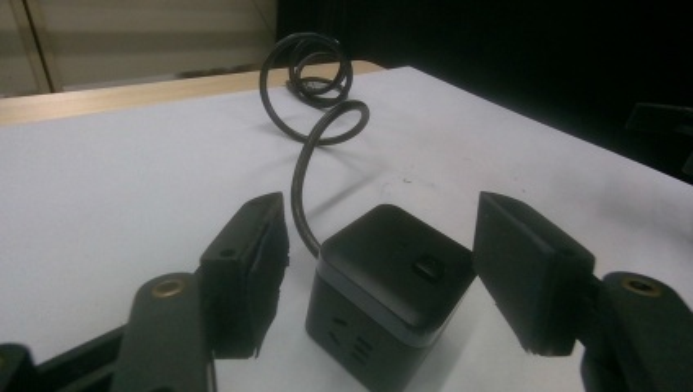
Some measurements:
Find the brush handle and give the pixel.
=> Brush handle not visible.
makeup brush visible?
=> Nope.
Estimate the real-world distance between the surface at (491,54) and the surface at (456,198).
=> 67.2 cm.
